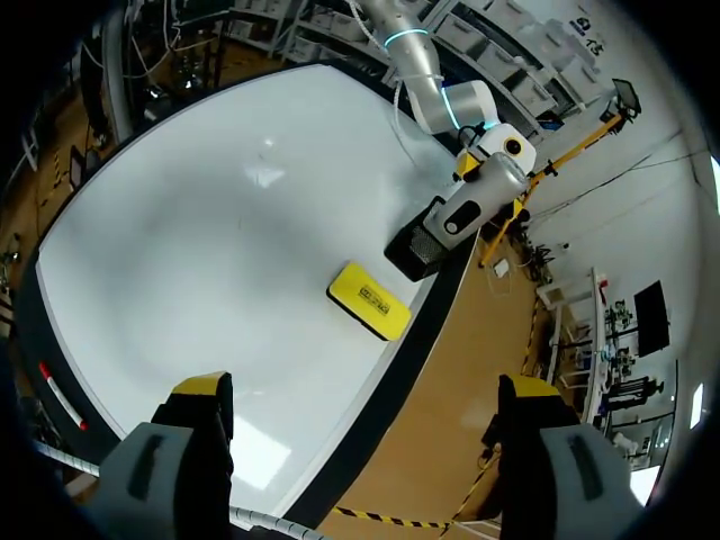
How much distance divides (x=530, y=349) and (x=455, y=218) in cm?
214.2

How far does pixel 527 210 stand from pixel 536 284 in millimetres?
904

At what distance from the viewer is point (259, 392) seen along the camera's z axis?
0.744 feet

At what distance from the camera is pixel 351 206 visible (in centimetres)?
36.2

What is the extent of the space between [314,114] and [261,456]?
0.584m

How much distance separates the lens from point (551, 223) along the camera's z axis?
1.937m

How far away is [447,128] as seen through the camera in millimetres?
395

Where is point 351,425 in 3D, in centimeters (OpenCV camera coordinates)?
(-1.8, 19.0, 25.7)

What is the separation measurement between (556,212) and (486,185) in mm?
2526

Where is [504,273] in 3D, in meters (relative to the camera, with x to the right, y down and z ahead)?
(1.208, -0.011, 1.818)

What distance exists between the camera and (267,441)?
0.683 feet

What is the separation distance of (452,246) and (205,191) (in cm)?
35.4

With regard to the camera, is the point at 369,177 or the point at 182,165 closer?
the point at 182,165

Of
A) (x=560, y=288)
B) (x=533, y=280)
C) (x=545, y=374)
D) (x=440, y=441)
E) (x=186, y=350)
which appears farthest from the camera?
(x=560, y=288)

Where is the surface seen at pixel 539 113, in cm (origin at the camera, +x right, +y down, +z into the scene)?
(118.3, -110.5, 99.5)

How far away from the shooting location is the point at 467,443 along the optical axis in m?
1.167

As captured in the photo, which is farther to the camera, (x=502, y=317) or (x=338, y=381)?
(x=502, y=317)

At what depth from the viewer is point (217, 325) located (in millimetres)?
230

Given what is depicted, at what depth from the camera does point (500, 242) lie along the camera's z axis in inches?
76.37

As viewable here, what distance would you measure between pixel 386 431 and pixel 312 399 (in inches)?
4.54

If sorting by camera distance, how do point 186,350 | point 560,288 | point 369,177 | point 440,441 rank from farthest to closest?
point 560,288, point 440,441, point 369,177, point 186,350

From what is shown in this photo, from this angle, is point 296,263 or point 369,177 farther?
point 369,177

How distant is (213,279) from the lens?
0.796ft
